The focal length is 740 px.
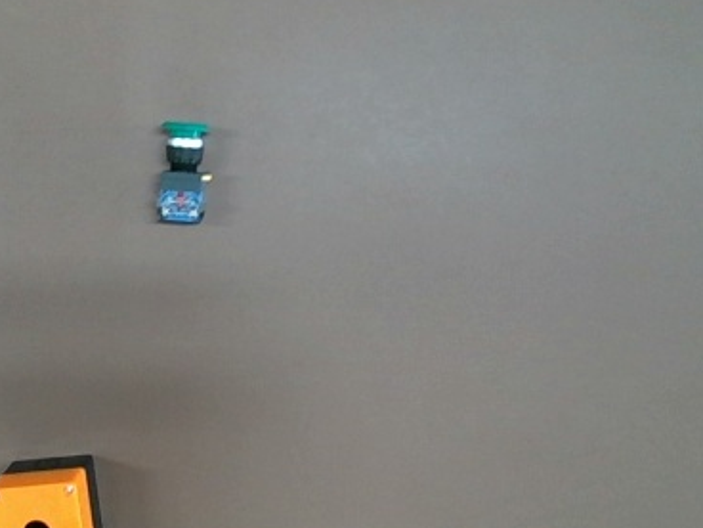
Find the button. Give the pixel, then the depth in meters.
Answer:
[186, 175], 0.562 meters

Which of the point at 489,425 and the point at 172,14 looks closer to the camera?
the point at 172,14

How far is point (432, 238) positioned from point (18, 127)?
349mm

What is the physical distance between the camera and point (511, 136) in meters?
0.620

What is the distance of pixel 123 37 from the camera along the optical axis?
574 millimetres

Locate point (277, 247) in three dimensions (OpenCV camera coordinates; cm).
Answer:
(-6.1, -1.3, 60.7)

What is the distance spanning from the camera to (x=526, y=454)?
650mm

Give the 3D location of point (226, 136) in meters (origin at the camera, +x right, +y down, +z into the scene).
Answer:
(-0.101, -0.103, 0.592)

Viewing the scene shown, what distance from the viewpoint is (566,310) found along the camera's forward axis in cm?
64.1

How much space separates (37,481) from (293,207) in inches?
11.83

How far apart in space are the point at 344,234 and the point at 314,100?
4.35 inches

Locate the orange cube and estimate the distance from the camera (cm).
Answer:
(39, 525), 55.6 cm

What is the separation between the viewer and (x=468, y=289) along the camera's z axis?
629mm

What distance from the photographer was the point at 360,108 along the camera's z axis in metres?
0.603

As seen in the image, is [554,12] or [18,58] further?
[554,12]

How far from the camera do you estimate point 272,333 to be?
2.013 feet

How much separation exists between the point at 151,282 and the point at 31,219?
11.1 cm

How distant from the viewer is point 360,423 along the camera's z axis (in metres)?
0.630
